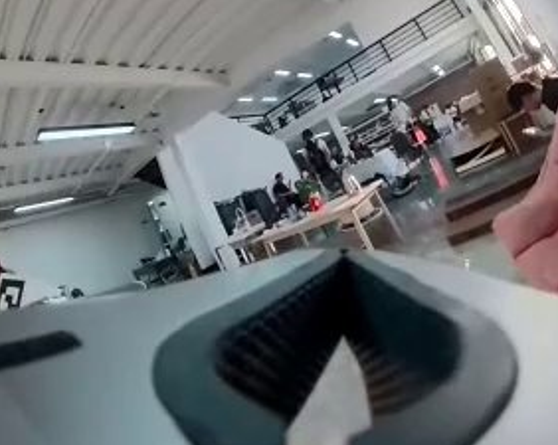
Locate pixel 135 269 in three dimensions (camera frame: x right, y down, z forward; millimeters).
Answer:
(-2221, 825, 4853)

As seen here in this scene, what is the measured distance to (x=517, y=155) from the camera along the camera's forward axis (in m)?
2.362

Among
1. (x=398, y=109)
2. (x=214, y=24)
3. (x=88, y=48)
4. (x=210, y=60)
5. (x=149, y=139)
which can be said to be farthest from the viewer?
(x=149, y=139)

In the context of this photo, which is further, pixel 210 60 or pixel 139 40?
pixel 210 60

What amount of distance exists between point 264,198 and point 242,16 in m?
3.065

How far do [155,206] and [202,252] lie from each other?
110.3 centimetres

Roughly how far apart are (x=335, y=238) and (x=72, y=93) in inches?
129.60

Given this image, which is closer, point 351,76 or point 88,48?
point 88,48

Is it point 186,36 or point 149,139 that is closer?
point 186,36

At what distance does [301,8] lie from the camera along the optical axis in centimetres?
263.7

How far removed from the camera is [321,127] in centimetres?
414.7

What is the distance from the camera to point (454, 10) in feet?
9.716

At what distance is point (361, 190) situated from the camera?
9.060 feet

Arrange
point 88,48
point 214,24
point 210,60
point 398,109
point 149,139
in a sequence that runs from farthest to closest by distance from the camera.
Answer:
point 149,139
point 398,109
point 210,60
point 214,24
point 88,48

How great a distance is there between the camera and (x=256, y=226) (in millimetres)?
4285

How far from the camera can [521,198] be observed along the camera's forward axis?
78.65 inches

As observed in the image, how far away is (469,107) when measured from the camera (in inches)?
123.56

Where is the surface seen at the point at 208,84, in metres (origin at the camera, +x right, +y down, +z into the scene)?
(-0.917, -1.608, 3.368)

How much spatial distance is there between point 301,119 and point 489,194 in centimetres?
279.3

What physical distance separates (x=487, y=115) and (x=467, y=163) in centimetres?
72.3

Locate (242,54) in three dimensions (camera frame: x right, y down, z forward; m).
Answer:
(-0.526, -1.987, 3.254)

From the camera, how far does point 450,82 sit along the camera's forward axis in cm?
332.0

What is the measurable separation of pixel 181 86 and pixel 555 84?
3534 millimetres
